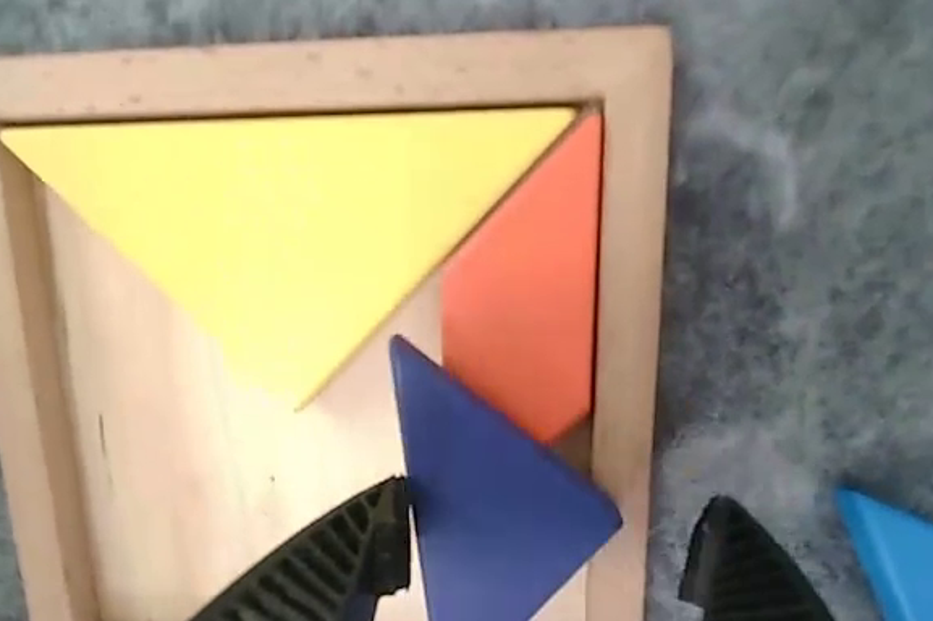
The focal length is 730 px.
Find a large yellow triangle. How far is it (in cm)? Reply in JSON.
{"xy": [287, 211], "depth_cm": 12.2}
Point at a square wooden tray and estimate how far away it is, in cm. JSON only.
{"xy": [33, 461], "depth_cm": 13.9}
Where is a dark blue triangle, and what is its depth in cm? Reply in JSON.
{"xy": [490, 510], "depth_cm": 11.9}
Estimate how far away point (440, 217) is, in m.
0.119
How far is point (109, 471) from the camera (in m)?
0.145
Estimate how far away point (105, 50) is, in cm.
12.8
